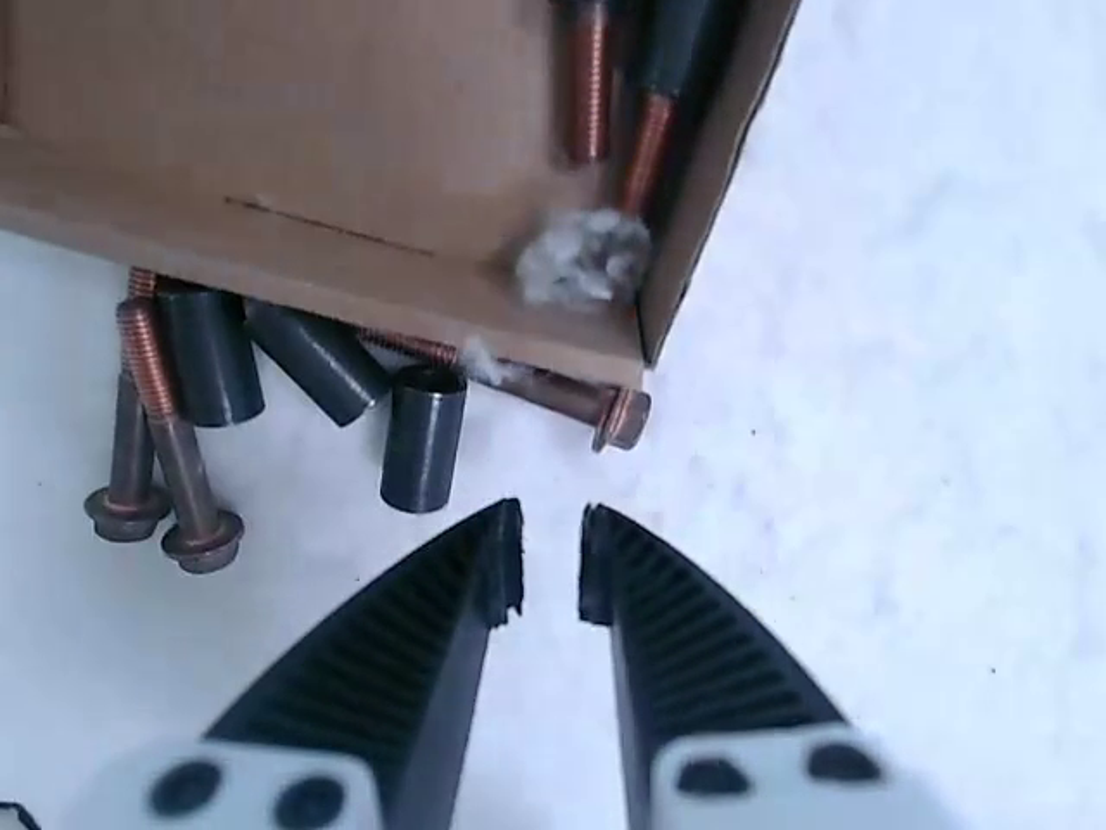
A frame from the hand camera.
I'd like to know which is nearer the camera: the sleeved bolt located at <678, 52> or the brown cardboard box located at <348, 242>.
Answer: The sleeved bolt.
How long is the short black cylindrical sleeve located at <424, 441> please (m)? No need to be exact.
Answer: 0.04 m.
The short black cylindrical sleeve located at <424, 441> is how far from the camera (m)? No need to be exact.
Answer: 0.18 m.
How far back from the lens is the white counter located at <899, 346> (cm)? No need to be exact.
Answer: 19 cm.
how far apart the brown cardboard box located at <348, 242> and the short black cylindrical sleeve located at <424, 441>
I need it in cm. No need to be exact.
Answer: 5 cm.
